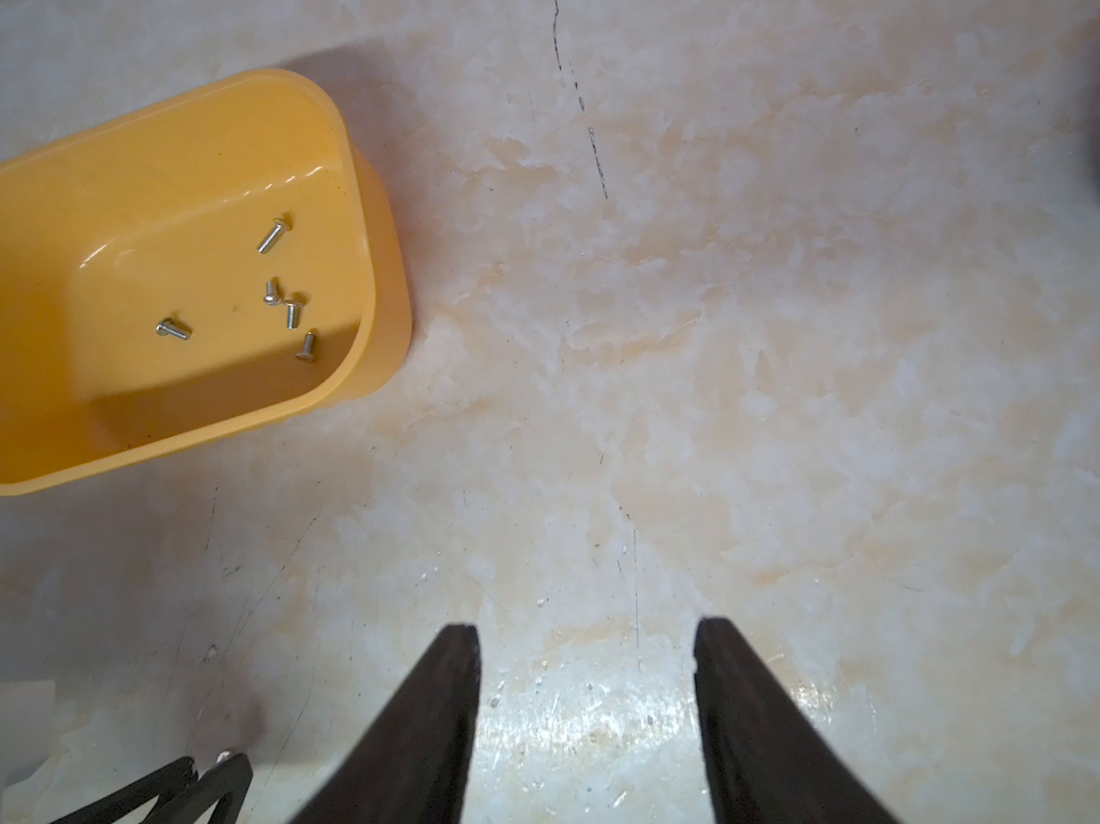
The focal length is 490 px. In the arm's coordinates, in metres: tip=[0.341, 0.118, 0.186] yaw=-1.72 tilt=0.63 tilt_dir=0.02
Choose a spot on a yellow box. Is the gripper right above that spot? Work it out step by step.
Yellow box: pixel (107, 234)
Going straight down, the gripper lands at: (621, 539)
Error right in the image: about -0.325 m
Error up in the image: about 0.172 m
Image right, in the arm's axes = (cos(yaw), sin(yaw)) = (cos(-1.72), sin(-1.72)) = (-0.149, -0.989)
Image up, in the arm's axes = (-sin(yaw), cos(yaw)) = (0.989, -0.149)
Move = error right * image right + error up * image up = -0.325 * (-0.149, -0.989) + 0.172 * (0.989, -0.149) = (0.219, 0.296) m
Goal = tip + move = (0.341, 0.118) + (0.219, 0.296) = (0.560, 0.414) m
Distance to move = sqrt(0.219^2 + 0.296^2) = 0.368 m
Lined up (within 0.02 m)? 0.368 >= 0.02, so no
